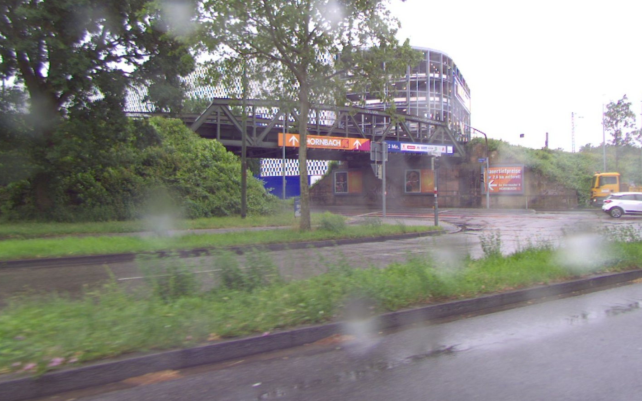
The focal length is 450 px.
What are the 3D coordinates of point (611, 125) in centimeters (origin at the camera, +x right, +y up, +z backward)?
(3374, 842, -5134)

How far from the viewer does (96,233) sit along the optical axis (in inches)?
540

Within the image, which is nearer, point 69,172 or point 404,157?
point 69,172

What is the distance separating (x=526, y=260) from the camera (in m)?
6.78

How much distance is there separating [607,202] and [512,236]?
955 inches

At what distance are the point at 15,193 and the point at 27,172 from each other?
2.59 metres

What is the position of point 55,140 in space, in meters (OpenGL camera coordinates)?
(-11.02, 2.42, -18.46)

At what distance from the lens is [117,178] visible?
2409cm

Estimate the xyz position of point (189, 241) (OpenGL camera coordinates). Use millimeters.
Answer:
(-3537, -1048, -12019)

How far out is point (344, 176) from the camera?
51.3 metres

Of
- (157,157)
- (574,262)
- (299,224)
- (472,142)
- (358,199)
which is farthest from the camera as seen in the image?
(358,199)

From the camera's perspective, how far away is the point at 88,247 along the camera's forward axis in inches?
426

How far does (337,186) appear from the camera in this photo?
51.7 m

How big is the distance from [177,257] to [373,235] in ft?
21.6

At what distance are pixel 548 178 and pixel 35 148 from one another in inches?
1637

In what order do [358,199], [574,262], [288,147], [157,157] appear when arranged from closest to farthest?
1. [574,262]
2. [157,157]
3. [288,147]
4. [358,199]

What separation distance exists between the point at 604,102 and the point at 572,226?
52415 millimetres

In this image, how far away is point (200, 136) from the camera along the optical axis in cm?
3041

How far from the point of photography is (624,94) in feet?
165

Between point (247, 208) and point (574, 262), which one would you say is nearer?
point (574, 262)

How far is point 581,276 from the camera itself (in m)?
6.87

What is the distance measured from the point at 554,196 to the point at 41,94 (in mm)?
41790

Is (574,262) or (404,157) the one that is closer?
(574,262)
